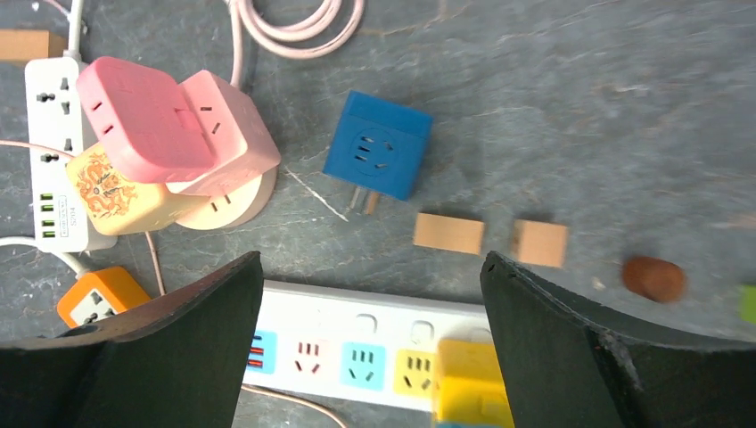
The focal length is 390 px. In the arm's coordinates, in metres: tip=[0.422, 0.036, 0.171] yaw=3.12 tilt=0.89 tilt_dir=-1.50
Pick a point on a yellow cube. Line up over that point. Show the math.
Yellow cube: at (471, 403)
Where the gripper would land: (396, 235)
Offset right in the picture ≈ 0.047 m
Offset up in the picture ≈ -0.090 m
Picture right, in the arm's axes = (cos(yaw), sin(yaw)) = (cos(3.12), sin(3.12)) = (-1.000, 0.022)
Picture up, in the arm's axes = (-sin(yaw), cos(yaw)) = (-0.022, -1.000)
Move = offset right × picture right + offset up × picture up = 0.047 × (-1.000, 0.022) + (-0.090) × (-0.022, -1.000) = (-0.045, 0.091) m
Goal = tip + move = (0.422, 0.036) + (-0.045, 0.091) = (0.377, 0.127) m
Distance to move = √((-0.045)² + 0.091²) = 0.102 m
Lined up already (within 0.02 m)? 0.102 ≥ 0.02, so no
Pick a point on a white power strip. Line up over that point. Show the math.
White power strip: at (345, 342)
Where the gripper would land: (396, 235)
Offset right in the picture ≈ -0.037 m
Offset up in the picture ≈ -0.079 m
Picture right, in the arm's axes = (cos(yaw), sin(yaw)) = (cos(3.12), sin(3.12)) = (-1.000, 0.022)
Picture up, in the arm's axes = (-sin(yaw), cos(yaw)) = (-0.022, -1.000)
Move = offset right × picture right + offset up × picture up = -0.037 × (-1.000, 0.022) + (-0.079) × (-0.022, -1.000) = (0.039, 0.078) m
Goal = tip + move = (0.422, 0.036) + (0.039, 0.078) = (0.461, 0.114) m
Distance to move = √(0.039² + 0.078²) = 0.087 m
Lined up already (within 0.02 m)? 0.087 ≥ 0.02, so no
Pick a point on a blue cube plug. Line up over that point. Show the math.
Blue cube plug: at (382, 135)
Where the gripper would land: (396, 235)
Offset right in the picture ≈ -0.005 m
Offset up in the picture ≈ 0.068 m
Picture right, in the arm's axes = (cos(yaw), sin(yaw)) = (cos(3.12), sin(3.12)) = (-1.000, 0.022)
Picture up, in the arm's axes = (-sin(yaw), cos(yaw)) = (-0.022, -1.000)
Move = offset right × picture right + offset up × picture up = -0.005 × (-1.000, 0.022) + 0.068 × (-0.022, -1.000) = (0.004, -0.068) m
Goal = tip + move = (0.422, 0.036) + (0.004, -0.068) = (0.426, -0.032) m
Distance to move = √(0.004² + (-0.068)²) = 0.068 m
Lined up already (within 0.02 m)? 0.068 ≥ 0.02, so no
